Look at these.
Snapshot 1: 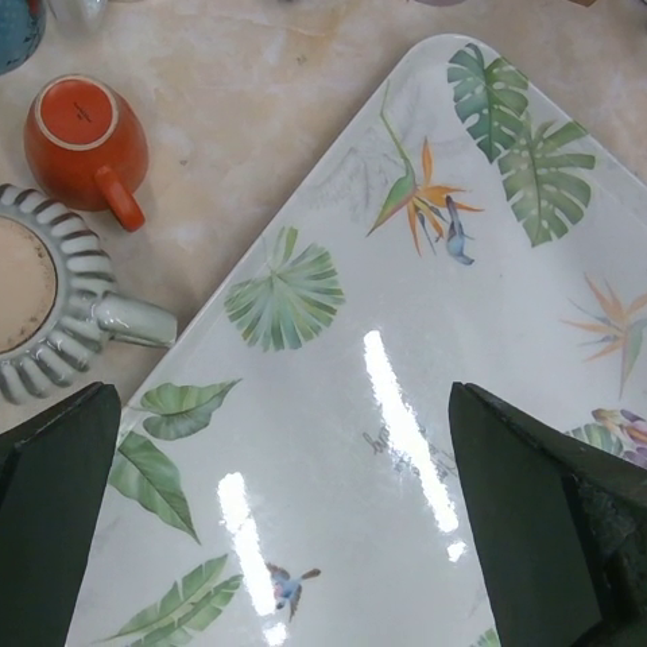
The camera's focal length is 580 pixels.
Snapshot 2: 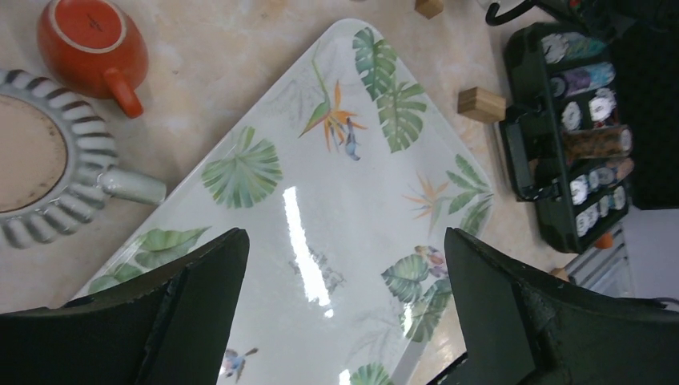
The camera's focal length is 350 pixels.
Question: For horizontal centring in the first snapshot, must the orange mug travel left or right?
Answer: Right.

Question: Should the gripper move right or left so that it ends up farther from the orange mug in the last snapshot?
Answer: Right.

